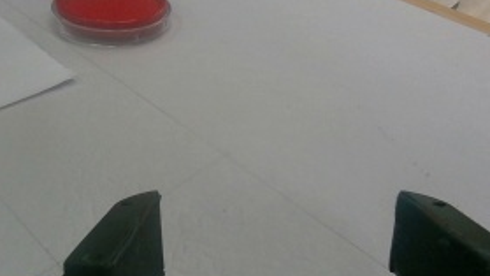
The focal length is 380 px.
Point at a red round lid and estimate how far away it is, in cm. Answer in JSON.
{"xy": [97, 7], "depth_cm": 25.8}
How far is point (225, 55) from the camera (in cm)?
26.1
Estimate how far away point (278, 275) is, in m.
0.151
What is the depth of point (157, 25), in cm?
26.1
